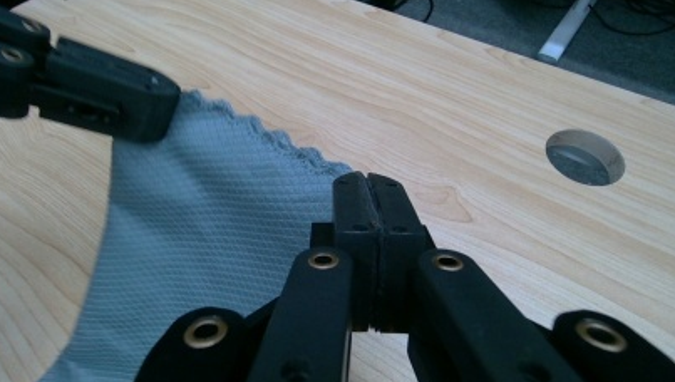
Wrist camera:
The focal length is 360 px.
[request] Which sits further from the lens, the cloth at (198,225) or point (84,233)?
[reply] point (84,233)
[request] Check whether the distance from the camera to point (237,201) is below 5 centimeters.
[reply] No
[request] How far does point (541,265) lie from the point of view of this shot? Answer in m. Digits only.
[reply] 0.207
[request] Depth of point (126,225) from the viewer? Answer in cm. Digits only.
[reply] 15.1
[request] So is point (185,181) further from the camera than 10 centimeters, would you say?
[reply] Yes
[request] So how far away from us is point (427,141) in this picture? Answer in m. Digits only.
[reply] 0.261
